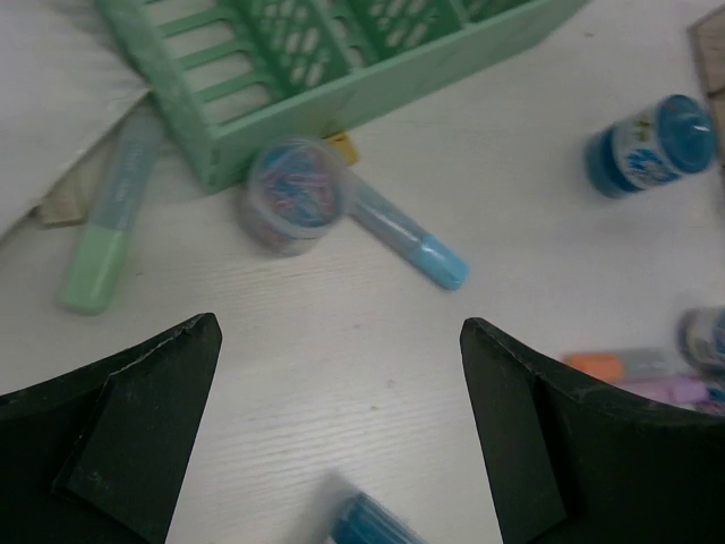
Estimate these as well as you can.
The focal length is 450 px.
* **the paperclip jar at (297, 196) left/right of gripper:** left
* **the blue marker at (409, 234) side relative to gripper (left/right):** right
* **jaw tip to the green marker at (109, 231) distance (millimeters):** 168
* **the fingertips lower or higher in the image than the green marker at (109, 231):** lower
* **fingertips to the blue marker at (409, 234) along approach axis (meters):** 0.135
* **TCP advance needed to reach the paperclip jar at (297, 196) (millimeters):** 114
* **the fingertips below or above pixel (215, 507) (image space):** above
